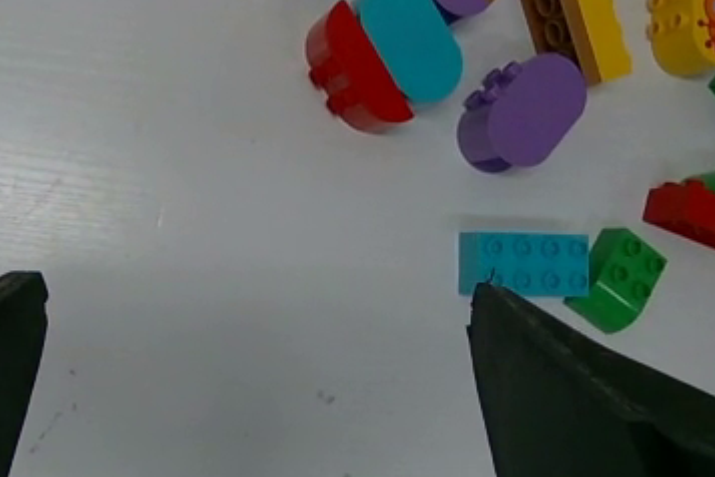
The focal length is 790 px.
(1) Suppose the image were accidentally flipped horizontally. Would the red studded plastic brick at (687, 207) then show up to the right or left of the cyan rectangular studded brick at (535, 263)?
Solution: left
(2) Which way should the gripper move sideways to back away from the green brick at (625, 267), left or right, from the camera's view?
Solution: left
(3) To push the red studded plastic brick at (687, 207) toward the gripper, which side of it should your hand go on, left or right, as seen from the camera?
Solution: right
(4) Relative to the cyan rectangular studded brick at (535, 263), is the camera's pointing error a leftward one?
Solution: yes
